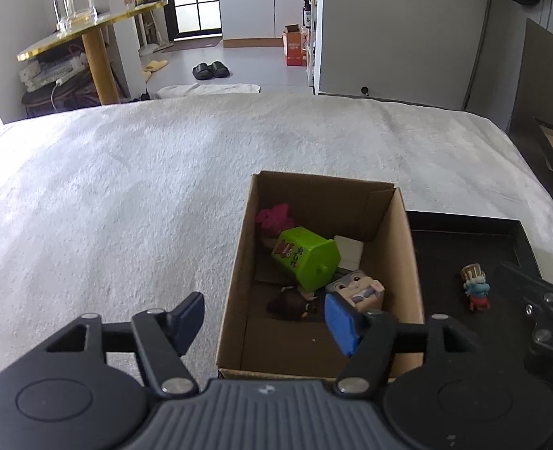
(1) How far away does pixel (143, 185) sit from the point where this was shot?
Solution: 449 millimeters.
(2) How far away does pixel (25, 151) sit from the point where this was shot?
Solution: 562 millimeters.
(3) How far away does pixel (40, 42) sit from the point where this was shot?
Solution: 669 millimeters.
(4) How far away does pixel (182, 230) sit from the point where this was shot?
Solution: 377 millimeters.
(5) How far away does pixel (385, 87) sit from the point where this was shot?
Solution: 1467 millimeters.
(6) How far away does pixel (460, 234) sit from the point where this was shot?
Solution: 367 millimeters.
